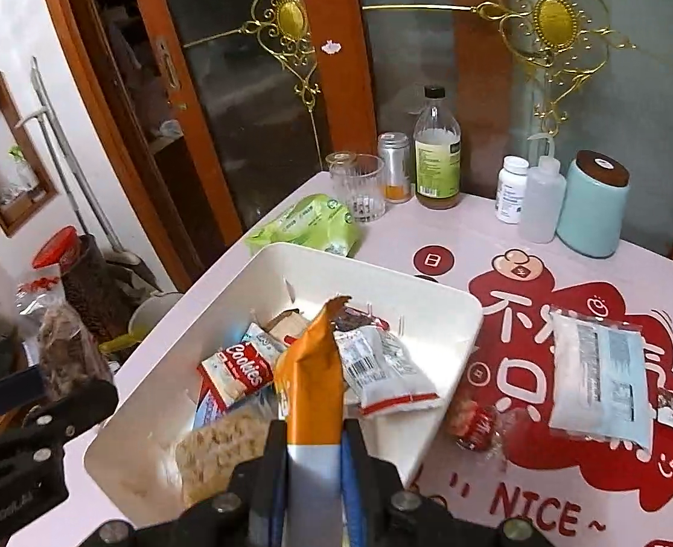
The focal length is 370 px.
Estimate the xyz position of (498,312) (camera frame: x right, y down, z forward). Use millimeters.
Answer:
(194, 41, 412)

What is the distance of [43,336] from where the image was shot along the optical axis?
0.144 metres

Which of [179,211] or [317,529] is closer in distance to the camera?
[317,529]

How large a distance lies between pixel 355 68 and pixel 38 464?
652mm

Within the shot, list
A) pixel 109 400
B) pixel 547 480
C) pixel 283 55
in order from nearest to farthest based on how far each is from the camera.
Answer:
1. pixel 109 400
2. pixel 547 480
3. pixel 283 55

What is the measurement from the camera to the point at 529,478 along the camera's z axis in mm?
263

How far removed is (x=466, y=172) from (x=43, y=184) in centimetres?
149.3

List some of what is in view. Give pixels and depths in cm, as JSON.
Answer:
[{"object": "white bin", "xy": [437, 299], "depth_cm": 33.8}]

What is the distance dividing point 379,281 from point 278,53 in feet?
1.825

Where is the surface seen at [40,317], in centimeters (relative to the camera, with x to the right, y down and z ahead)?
(-15.3, 1.6, 14.6)

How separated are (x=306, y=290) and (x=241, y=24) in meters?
0.595

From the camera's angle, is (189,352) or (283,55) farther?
(283,55)

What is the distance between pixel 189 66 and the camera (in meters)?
0.736

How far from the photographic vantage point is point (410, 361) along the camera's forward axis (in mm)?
359

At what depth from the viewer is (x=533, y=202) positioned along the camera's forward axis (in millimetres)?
474

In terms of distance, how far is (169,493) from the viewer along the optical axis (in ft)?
0.932

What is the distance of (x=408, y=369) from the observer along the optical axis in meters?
0.326

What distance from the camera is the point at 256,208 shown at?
996 millimetres
